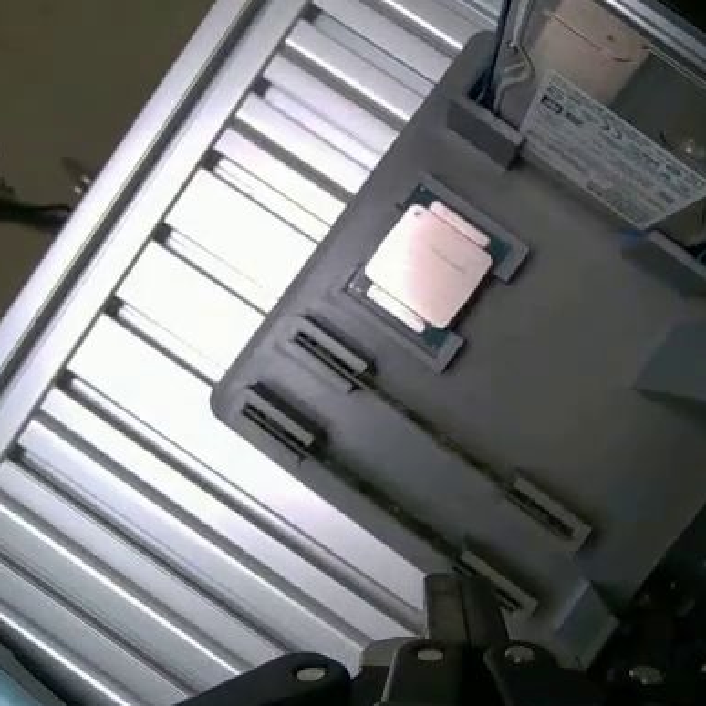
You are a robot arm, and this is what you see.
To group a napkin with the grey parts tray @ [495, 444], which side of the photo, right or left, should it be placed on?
right
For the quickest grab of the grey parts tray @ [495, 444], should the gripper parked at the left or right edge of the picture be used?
right
